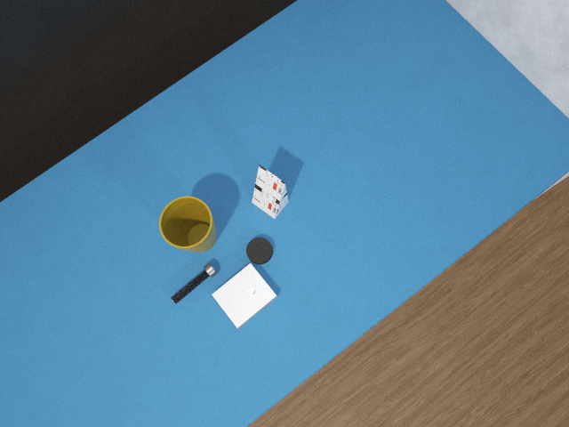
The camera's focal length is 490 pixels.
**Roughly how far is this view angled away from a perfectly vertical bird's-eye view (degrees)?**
16 deg

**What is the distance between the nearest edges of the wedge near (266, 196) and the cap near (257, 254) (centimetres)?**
4 cm

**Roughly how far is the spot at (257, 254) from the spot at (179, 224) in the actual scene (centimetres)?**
15 cm

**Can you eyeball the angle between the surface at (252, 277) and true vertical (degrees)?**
90 deg

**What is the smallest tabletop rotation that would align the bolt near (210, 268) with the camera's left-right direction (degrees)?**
40 deg

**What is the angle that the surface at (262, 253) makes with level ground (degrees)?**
0 deg

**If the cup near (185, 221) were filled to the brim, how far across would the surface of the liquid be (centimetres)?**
8 cm

